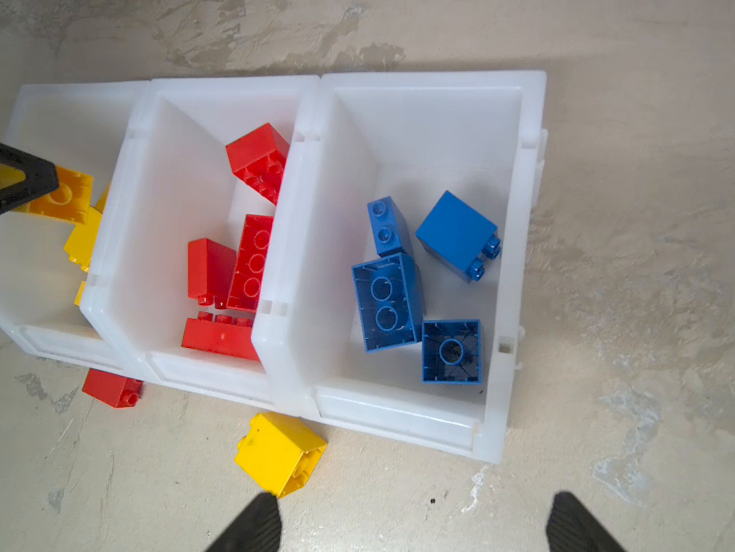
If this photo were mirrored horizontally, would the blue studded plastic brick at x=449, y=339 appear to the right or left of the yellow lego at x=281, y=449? Left.
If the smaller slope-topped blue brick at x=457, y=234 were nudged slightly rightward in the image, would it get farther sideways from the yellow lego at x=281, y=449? Yes.
